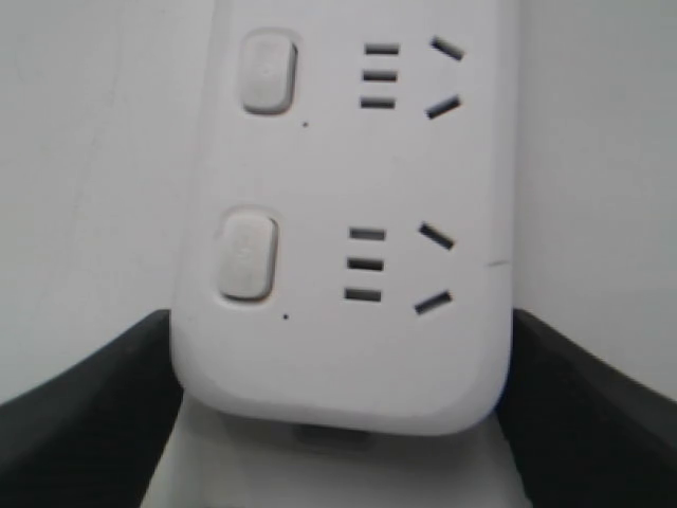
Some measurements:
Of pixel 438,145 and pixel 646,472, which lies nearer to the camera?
Pixel 646,472.
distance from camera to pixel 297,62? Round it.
Approx. 12 cm.
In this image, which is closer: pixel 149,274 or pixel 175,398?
Pixel 175,398.
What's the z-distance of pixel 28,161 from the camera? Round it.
Approx. 15 cm.
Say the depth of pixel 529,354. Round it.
Approx. 10 cm.
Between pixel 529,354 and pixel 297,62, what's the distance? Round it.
Approx. 8 cm.
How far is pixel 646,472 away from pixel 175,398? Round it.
Approx. 9 cm.
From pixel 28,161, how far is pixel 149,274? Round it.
Approx. 5 cm.
